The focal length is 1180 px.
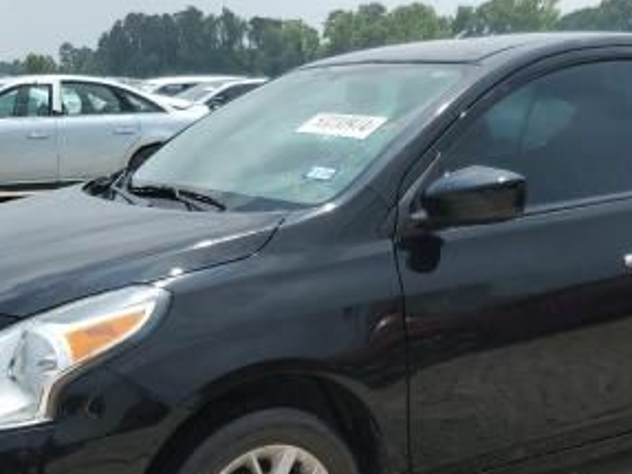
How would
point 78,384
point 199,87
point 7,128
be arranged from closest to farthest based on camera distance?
point 78,384 < point 7,128 < point 199,87

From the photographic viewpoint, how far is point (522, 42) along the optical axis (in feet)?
13.4

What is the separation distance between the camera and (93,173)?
1444 centimetres

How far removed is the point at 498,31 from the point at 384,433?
196cm

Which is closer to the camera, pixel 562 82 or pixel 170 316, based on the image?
pixel 170 316

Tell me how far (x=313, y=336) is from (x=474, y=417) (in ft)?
2.13

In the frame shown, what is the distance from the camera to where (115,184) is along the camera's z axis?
432 centimetres

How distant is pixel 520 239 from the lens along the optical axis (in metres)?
3.62

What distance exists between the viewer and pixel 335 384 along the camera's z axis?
10.6 feet

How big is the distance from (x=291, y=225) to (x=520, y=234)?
77 cm

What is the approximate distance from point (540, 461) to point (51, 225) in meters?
1.69

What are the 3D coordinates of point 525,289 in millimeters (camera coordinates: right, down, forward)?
(636, 160, 3569)

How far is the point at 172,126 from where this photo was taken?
1471 cm

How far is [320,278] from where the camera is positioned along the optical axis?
3.24m

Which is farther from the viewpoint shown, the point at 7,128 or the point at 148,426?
the point at 7,128

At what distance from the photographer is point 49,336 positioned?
2.92 m

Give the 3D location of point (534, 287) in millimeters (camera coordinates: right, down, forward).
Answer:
(667, 155, 3588)

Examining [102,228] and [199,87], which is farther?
[199,87]

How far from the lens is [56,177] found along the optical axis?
14340mm

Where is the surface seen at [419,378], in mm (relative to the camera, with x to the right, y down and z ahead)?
(297, 404, 3365)

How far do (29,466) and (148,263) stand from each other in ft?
2.04

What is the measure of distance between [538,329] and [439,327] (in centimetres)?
38

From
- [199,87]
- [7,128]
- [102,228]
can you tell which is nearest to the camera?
[102,228]
